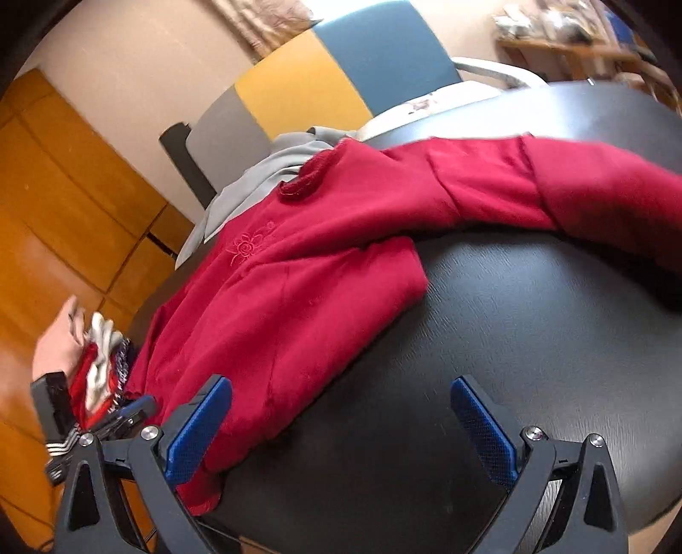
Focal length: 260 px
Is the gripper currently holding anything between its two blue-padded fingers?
No, it is empty.
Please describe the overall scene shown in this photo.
A long-sleeved red garment with a small embroidered flower lies spread across a dark surface, in front of a gripper with blue pads. Behind it are a grey cloth and a chair with grey, yellow and blue sections on its backrest. Orange-brown wooden panels and a pile of fabrics are visible on the left, and a cluttered wooden table stands in the background on the right.
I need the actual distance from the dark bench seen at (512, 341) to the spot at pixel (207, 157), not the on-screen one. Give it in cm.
126.7
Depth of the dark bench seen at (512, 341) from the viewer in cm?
13.0
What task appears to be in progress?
The gripper appears to be about to handle a garment, possibly in order to fold it.
